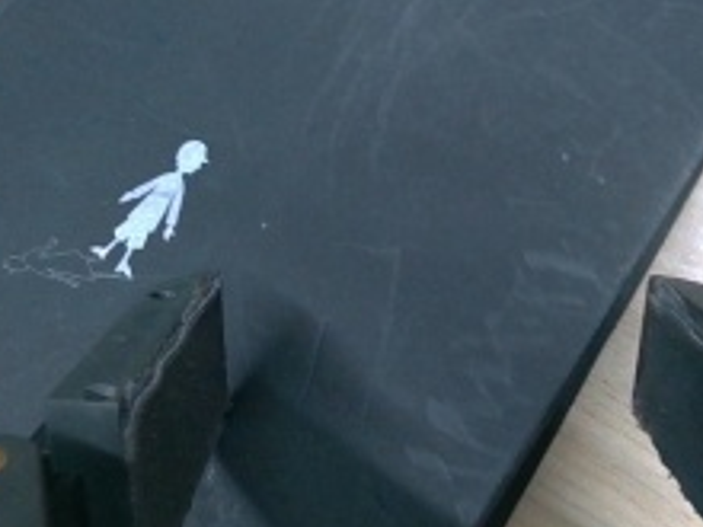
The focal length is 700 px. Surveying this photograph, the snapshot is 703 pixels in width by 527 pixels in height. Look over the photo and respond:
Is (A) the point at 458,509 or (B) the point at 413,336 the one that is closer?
(A) the point at 458,509

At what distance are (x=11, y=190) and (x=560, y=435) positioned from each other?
106mm

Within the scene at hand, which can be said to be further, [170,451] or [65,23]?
[65,23]

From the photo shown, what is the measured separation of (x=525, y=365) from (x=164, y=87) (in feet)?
0.24

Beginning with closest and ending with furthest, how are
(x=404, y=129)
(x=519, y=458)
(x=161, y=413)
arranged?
1. (x=161, y=413)
2. (x=519, y=458)
3. (x=404, y=129)

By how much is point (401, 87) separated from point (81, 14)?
0.06 m

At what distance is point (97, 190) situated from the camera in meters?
0.11

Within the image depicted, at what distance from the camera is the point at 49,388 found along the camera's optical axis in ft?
0.33

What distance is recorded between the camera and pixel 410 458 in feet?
0.27

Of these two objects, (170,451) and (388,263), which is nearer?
(170,451)

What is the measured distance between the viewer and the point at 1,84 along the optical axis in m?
0.13

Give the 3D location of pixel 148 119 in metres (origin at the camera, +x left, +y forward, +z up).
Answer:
(0.033, 0.114, 0.023)

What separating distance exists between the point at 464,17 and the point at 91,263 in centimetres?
7.3

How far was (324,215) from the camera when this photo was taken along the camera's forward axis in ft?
0.37

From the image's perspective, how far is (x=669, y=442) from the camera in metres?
0.08

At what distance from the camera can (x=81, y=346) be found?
10.2 centimetres

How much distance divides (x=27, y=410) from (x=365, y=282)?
53mm

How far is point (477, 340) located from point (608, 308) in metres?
0.02

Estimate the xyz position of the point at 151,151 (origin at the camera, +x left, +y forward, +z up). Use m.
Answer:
(0.031, 0.111, 0.018)

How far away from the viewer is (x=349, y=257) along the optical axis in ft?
0.36

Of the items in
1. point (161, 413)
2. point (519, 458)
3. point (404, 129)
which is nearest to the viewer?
point (161, 413)

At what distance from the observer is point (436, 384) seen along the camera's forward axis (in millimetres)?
93

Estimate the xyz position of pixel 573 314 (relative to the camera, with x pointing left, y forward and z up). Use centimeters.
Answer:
(-3.1, 9.7, -0.7)
